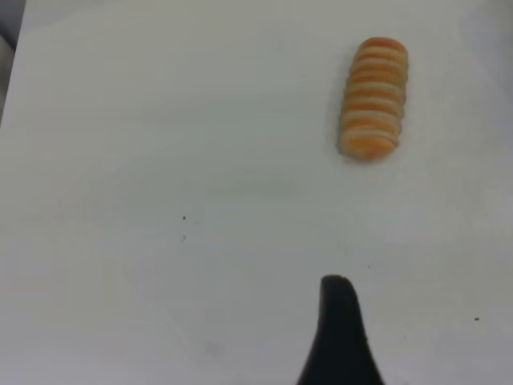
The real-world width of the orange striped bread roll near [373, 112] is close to 0.06 metres.
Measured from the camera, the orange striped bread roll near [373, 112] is 0.50 metres away.
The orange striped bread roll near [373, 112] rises 0.04 metres from the table.
